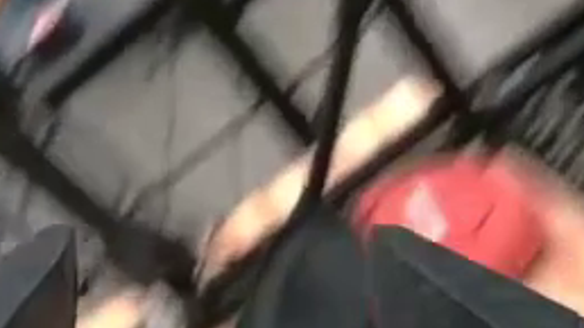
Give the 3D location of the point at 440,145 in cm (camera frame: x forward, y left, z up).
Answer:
(83.3, -15.5, 2.1)

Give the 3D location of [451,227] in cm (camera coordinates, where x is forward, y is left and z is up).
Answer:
(68.6, -13.7, -5.5)

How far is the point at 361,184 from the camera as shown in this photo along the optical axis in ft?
2.82

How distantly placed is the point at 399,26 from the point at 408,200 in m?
0.17

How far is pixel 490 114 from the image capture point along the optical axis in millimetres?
800

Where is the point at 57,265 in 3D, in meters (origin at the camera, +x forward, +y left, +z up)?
(0.087, 0.029, -0.012)

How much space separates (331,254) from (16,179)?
305 millimetres

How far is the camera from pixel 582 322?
0.261 ft

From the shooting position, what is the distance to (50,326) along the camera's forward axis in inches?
3.20

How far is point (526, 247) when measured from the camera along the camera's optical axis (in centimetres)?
65.5

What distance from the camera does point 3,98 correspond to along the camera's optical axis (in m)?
0.62

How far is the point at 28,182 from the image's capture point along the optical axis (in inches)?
26.47

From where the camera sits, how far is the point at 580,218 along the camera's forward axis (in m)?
0.68

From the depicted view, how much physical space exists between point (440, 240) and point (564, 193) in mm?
125

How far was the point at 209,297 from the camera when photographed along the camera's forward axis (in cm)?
84.5

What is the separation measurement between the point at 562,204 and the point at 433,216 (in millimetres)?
111

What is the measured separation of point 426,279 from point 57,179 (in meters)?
0.64
